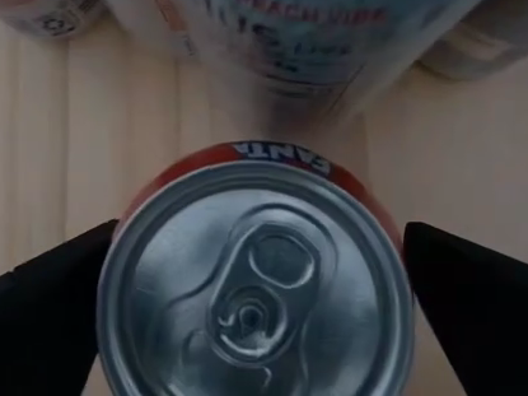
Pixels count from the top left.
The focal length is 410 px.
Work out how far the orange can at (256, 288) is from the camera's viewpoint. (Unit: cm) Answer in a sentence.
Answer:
The camera sees the orange can at (256, 288) at a depth of 8.3 cm.
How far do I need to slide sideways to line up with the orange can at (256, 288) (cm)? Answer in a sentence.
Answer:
Measured left/right from the fingertips, the orange can at (256, 288) sits 0.5 cm left.
